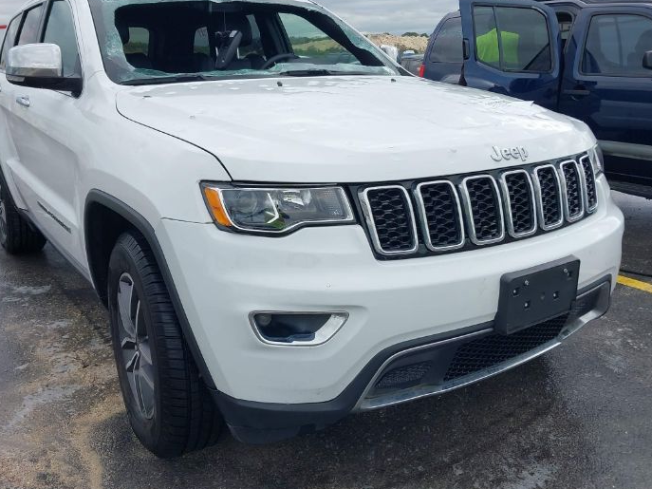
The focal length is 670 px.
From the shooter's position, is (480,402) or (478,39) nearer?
(480,402)

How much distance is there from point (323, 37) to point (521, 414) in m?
2.26

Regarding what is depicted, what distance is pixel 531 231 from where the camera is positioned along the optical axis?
226 cm

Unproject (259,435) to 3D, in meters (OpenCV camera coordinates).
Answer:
(-0.20, 0.58, 2.05)

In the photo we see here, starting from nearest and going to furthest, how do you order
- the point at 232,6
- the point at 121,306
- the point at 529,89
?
the point at 121,306 < the point at 232,6 < the point at 529,89

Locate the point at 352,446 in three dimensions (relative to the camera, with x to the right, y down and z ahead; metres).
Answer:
(0.10, 0.76, 2.56)

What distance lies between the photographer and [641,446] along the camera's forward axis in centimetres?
259

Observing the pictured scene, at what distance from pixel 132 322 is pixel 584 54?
187 inches

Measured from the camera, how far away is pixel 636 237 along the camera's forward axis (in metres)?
5.33

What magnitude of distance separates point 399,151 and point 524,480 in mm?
1257

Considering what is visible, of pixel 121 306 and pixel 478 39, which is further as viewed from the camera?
pixel 478 39

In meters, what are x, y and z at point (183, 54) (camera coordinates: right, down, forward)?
(-0.73, -0.98, 3.41)

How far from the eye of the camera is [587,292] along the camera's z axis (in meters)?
2.41

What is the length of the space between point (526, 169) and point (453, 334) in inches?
25.1

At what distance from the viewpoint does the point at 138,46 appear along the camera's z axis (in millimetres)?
3161

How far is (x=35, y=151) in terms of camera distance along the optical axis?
3421 millimetres

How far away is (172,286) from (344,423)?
3.49 feet

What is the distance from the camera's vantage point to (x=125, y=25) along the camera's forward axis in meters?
3.12

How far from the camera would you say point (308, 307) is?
185 centimetres

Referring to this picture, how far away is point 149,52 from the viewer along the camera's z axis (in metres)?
3.25

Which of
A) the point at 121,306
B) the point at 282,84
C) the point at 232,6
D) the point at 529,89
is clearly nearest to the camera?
the point at 121,306

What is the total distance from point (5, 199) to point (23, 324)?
1.18 meters
